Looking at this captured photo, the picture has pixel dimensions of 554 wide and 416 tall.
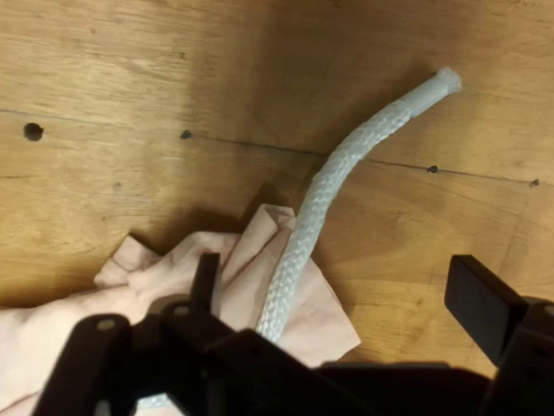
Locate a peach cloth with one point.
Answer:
(58, 335)

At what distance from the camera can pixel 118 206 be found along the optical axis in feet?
0.766

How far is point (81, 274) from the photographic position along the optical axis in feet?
0.798

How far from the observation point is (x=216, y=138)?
230 millimetres

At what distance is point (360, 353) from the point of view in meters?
0.297

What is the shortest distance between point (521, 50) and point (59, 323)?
0.938ft

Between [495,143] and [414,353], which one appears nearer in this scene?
[495,143]

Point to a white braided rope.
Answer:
[318,200]

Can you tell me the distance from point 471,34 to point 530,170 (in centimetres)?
9.3

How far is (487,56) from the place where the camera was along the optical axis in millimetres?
239

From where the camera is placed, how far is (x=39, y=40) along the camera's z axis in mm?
200

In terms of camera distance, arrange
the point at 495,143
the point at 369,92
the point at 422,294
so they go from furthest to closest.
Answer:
the point at 422,294 > the point at 495,143 > the point at 369,92

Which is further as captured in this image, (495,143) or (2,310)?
(495,143)

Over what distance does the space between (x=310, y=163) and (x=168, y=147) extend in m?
0.080

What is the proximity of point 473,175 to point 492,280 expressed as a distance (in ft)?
0.467

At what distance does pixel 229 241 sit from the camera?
0.761ft

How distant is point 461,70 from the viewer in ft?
0.786

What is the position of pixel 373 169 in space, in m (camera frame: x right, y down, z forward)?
(0.056, -0.023, 0.251)

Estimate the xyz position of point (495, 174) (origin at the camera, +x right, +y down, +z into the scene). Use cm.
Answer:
(13.3, -2.1, 26.5)
